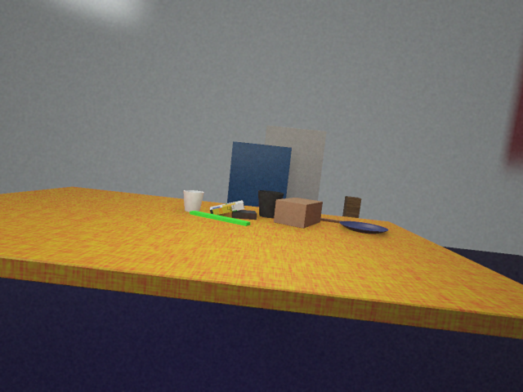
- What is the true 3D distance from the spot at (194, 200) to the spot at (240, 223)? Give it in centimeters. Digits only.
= 17.9
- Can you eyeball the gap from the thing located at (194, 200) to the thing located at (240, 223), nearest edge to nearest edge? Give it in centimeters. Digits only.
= 2.0
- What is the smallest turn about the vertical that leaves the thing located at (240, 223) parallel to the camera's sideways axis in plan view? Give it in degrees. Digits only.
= 27
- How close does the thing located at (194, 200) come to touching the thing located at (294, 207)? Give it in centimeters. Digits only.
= 21.2
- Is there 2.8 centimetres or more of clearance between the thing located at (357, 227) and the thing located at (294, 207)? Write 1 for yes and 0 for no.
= 1
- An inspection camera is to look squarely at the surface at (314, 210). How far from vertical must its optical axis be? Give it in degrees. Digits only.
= 90
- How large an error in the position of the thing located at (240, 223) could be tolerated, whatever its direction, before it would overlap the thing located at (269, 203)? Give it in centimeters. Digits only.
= 13.8
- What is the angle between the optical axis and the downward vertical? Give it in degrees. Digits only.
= 84
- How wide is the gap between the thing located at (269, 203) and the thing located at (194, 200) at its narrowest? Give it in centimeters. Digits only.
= 16.1
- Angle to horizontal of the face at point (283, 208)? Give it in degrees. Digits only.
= 90
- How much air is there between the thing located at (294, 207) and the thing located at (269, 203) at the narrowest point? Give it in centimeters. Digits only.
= 1.7
